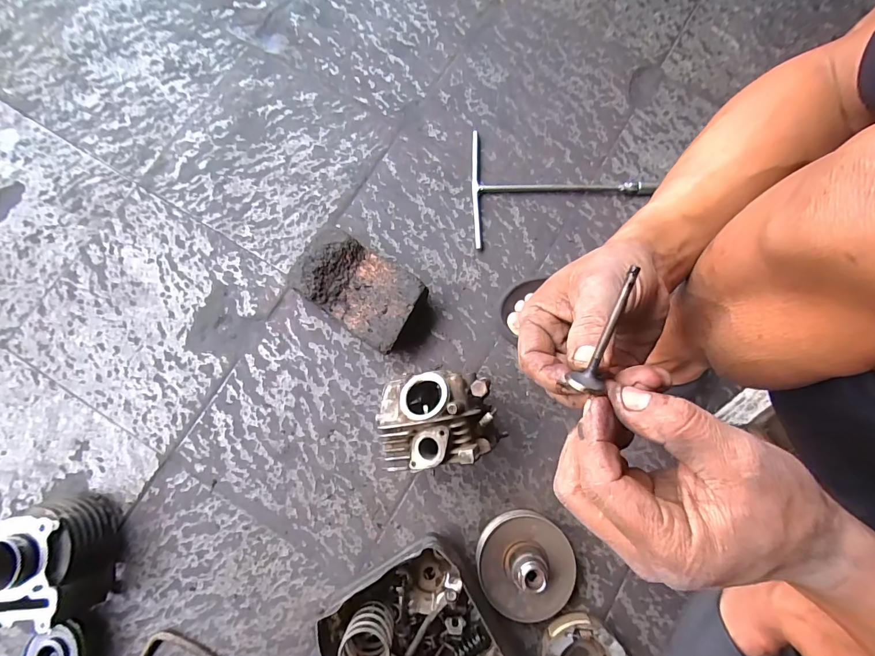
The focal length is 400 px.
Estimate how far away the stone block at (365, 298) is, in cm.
56.4
